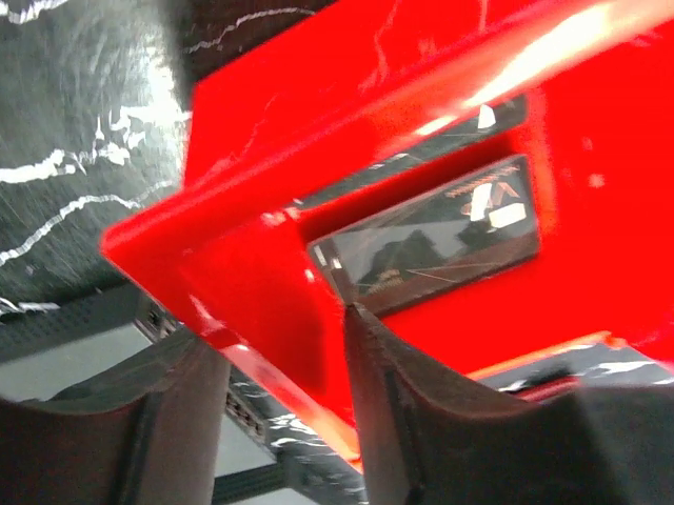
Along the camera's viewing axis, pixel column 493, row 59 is 6.7 centimetres out.
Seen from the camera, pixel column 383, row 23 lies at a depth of 10.2 centimetres.
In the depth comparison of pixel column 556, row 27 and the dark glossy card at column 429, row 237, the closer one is pixel column 556, row 27.
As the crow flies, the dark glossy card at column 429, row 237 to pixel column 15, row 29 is 15.0 centimetres.
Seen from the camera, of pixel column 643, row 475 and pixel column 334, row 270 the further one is pixel column 334, row 270.
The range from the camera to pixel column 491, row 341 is 19.5 centimetres.
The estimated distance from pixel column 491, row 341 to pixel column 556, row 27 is 15.0 centimetres.
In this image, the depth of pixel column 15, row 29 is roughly 11.9 centimetres.
